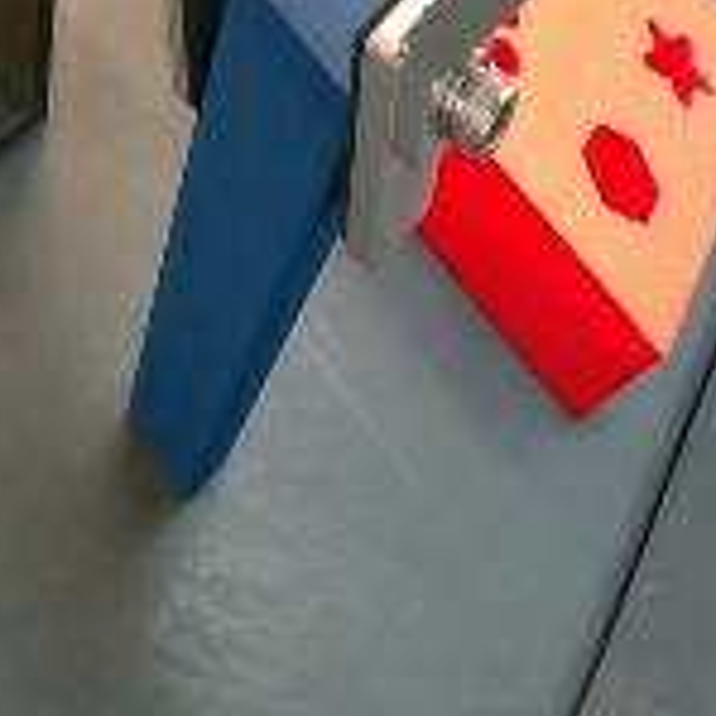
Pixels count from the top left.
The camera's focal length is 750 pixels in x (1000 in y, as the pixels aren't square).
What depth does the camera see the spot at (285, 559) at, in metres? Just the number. 0.251
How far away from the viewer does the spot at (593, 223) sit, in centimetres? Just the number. 28.9
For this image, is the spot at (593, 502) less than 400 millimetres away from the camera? Yes.
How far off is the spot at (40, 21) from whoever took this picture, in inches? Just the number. 8.9
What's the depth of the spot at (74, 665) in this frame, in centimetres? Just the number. 21.4
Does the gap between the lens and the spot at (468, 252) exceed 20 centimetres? Yes.
